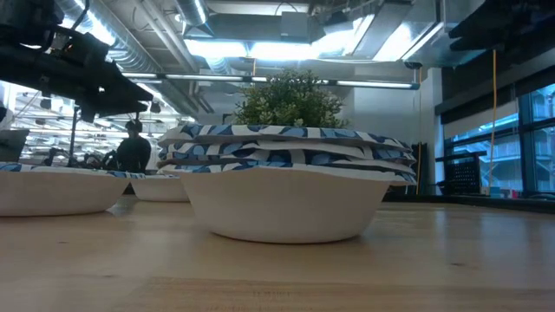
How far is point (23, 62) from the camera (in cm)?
39.3
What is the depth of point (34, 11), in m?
0.401
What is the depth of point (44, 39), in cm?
42.6
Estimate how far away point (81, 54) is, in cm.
43.8
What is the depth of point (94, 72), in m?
0.380
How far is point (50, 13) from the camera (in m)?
0.419
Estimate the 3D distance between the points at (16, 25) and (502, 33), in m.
0.727
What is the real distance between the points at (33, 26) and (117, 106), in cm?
15.0
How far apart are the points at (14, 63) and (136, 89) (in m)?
0.152
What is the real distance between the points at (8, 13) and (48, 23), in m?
0.043
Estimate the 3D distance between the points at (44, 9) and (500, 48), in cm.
70.6
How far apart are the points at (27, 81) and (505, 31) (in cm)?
73.1
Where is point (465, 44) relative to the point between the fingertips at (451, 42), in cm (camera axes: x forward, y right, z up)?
0.4, 2.6, -0.3
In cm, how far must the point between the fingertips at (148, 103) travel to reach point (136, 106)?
2.6
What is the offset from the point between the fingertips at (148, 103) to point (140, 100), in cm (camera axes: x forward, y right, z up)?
-3.0, 0.1, 0.0
